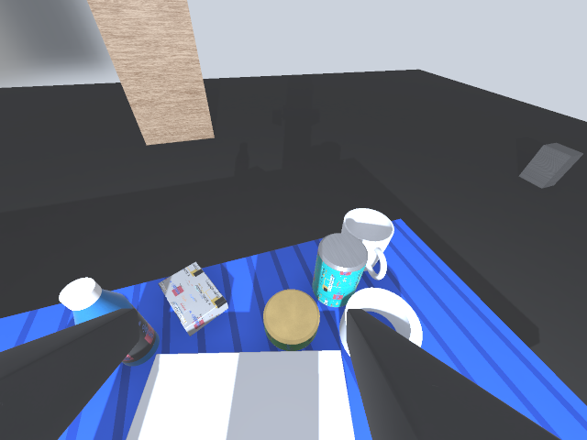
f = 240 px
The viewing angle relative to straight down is 47°.
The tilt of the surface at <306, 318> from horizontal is 0°.
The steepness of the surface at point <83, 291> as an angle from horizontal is 0°.
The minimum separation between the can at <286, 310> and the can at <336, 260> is 2 cm.
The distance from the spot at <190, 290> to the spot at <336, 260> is 24 cm.
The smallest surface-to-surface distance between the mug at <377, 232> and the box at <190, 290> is 22 cm.
